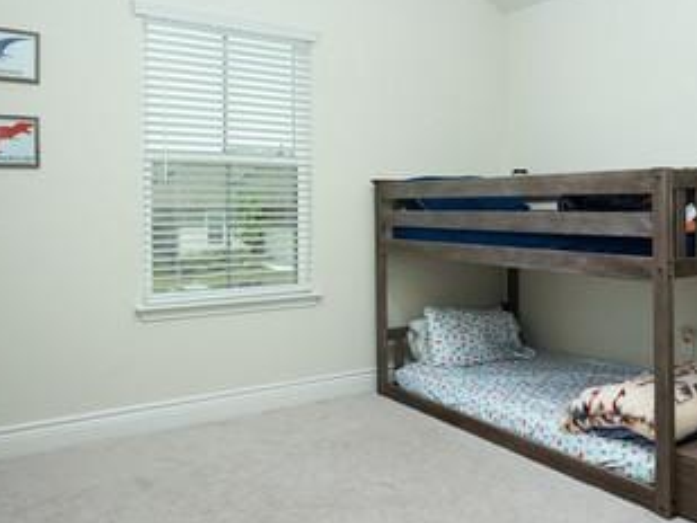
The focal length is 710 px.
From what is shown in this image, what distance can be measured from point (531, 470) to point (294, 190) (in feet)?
6.16

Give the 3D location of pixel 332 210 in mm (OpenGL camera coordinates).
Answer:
(-68, 277, -3882)

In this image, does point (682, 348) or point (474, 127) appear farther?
point (474, 127)

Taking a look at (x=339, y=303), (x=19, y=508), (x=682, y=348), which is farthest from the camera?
(x=339, y=303)

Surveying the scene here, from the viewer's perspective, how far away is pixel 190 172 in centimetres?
356

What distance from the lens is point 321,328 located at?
3895mm

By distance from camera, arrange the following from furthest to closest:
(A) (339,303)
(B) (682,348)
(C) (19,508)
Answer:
(A) (339,303) > (B) (682,348) > (C) (19,508)

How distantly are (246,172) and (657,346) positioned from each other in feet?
7.28

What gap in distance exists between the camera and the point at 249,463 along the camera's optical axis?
9.95ft

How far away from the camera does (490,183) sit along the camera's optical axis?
10.0ft

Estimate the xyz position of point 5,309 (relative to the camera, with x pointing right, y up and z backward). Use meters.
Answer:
(-1.37, -0.19, -3.24)

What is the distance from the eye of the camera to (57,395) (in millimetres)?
3354

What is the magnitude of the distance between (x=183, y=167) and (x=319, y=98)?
79 centimetres

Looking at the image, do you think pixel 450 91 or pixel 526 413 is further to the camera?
pixel 450 91

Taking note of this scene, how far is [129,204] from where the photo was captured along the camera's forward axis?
11.2ft

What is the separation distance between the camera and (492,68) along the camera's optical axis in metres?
4.32

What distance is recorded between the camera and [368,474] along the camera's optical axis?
283 cm

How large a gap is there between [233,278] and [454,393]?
4.04 feet

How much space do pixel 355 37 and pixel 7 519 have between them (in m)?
2.66

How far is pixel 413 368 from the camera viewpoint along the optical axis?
12.4 ft

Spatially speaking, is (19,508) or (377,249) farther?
(377,249)

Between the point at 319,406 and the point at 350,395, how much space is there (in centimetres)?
25

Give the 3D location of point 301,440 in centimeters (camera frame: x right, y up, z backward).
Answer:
(-19, -78, -327)
